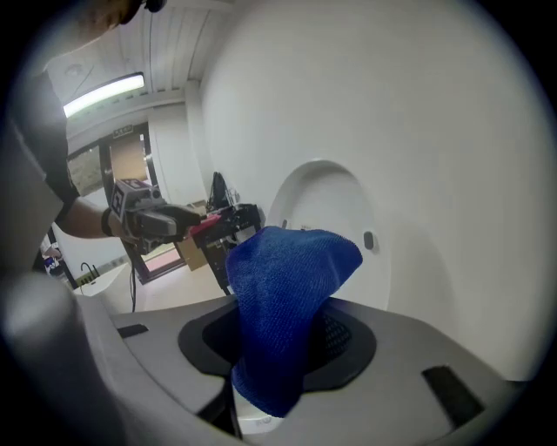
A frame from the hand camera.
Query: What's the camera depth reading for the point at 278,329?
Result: 6.5 cm
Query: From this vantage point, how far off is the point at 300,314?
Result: 6.8 cm
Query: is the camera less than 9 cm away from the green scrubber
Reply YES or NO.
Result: I'd need a view that shows the green scrubber, and this one doesn't.
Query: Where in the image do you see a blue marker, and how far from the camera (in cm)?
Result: The camera can't see the blue marker from here.
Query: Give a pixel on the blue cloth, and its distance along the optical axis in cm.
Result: 283,305, 6.7 cm
